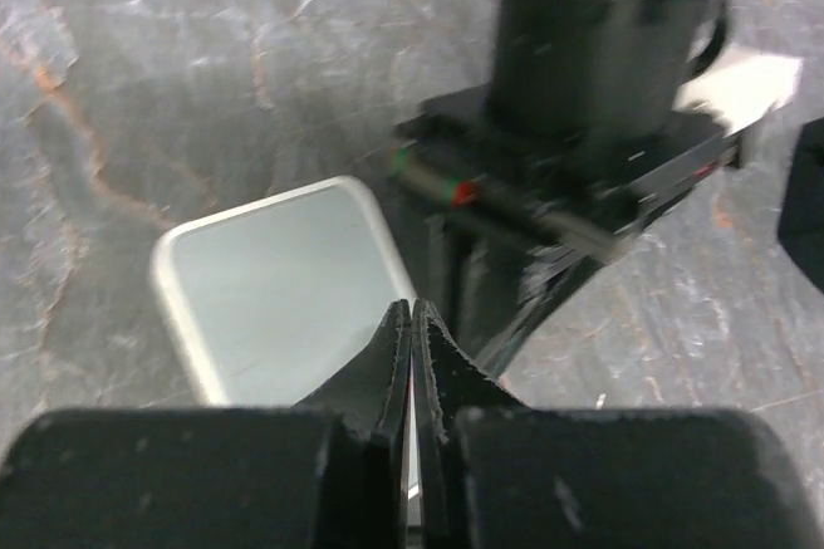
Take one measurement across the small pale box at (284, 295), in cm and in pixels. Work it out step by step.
Actual span ≈ 8.1 cm
Opposite edges: (174, 338), (396, 253)
Span in pixels = √((396 - 174)² + (338 - 253)²) = 238 px
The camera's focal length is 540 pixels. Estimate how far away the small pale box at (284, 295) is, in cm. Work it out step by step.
Distance = focal length × actual span / span in pixels = 540 × 8.1 / 238 = 18.4 cm
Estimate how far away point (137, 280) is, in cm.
16.8
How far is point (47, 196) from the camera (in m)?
0.161
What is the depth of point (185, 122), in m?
0.183
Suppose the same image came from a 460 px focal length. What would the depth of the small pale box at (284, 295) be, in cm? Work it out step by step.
Distance = focal length × actual span / span in pixels = 460 × 8.1 / 238 = 15.7 cm
